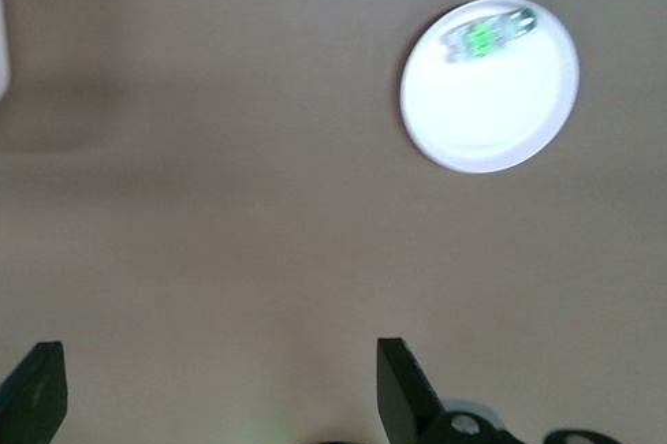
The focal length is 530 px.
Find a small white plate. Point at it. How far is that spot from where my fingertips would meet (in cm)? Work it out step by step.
Where the fingertips would meet: at (221, 350), depth ≈ 16.4 cm
Small white plate: at (479, 115), depth ≈ 57.6 cm
Ahead = object depth − fingertip depth = 57.6 − 16.4 = 41.2 cm
Right of the fingertips ≈ 25.5 cm
Down from the fingertips ≈ -10.6 cm
Total distance = √(ahead² + right² + down²) = √(41.2² + 25.5² + (-10.6)²) = 49.6 cm
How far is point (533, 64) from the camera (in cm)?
56.1
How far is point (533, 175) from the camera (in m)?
0.60
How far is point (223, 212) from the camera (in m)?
0.60
